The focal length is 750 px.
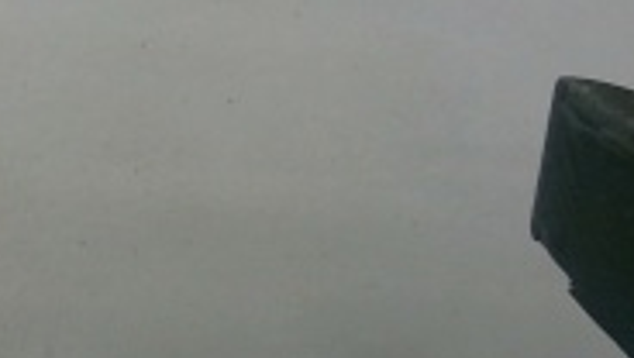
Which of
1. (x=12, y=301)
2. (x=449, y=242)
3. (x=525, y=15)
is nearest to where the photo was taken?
(x=12, y=301)

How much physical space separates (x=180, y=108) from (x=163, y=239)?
28 millimetres

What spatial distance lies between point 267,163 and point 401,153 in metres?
0.027

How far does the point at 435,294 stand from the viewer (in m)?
0.142

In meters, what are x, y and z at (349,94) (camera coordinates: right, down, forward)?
(0.006, -0.018, 0.156)

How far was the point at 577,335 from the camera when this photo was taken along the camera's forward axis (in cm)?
14.3

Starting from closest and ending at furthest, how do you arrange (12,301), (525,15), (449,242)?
(12,301), (449,242), (525,15)

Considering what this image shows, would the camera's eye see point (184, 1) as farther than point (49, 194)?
Yes

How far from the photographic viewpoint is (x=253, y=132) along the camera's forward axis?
0.488 ft

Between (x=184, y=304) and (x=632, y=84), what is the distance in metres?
0.107

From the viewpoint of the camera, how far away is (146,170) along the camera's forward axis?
0.141m

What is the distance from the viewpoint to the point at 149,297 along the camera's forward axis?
5.15 inches

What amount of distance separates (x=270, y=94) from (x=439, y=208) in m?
0.040

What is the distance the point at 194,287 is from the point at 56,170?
0.035m

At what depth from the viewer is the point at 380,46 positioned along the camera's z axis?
163 millimetres

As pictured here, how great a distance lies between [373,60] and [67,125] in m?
0.065

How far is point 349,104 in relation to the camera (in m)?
0.155

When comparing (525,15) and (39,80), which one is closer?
(39,80)

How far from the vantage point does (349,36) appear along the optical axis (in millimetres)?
163

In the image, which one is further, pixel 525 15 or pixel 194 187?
pixel 525 15

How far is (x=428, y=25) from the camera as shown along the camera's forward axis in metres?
0.167

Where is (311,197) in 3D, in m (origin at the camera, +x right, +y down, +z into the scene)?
(-0.002, 0.003, 0.145)

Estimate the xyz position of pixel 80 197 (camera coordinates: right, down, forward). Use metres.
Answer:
(-0.044, 0.004, 0.136)
